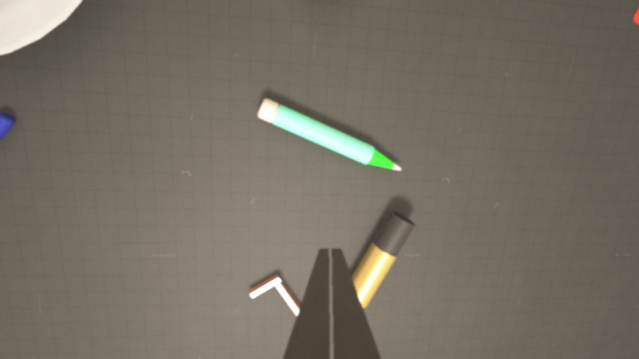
The range from the camera to the battery at <381, 255> is 21.8cm.
The hex key at <280, 288> sits 22.9cm from the camera.
Between the surface at <612, 347> and the marker at <322, 134>, the distance is 30.4cm.
From the look of it, the surface at <483, 46> is 21.1cm from the camera.
